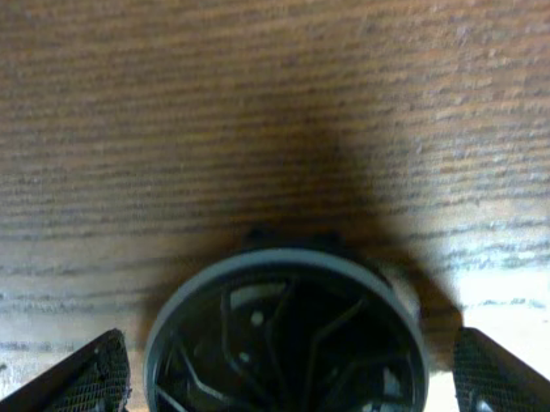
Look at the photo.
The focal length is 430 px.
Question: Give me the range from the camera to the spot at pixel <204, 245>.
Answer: approximately 0.095 m

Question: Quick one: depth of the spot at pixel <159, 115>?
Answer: approximately 0.090 m

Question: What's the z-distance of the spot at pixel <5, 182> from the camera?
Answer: approximately 0.095 m

